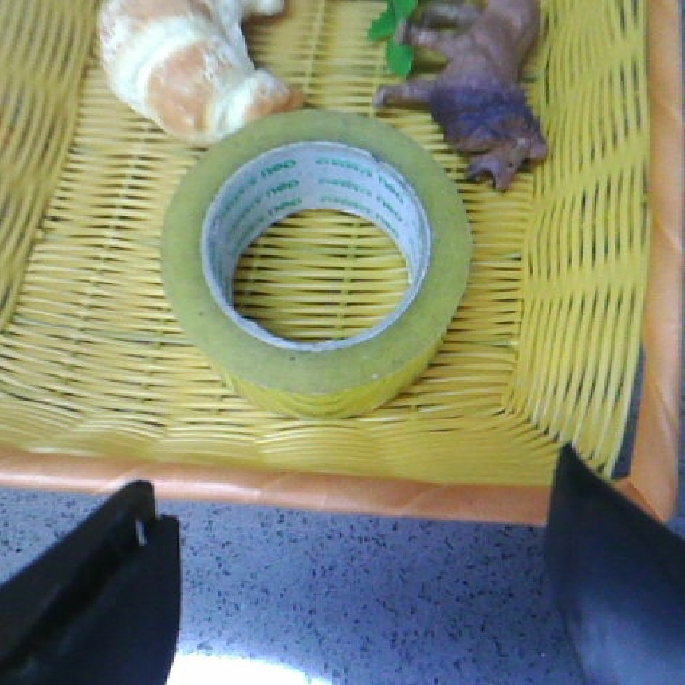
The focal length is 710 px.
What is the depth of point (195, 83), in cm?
29.0
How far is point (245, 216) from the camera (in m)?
0.285
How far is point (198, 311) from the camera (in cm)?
24.6
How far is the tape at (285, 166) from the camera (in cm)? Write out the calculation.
Real size ≈ 10.9 cm
Edge pixels: (203, 352), (437, 162)
Size in the image = √((437 - 203)² + (352 - 162)²) = 301 px
Distance from the camera = focal length · real size / size in the image = 710 · 10.9 / 301 = 25.7 cm
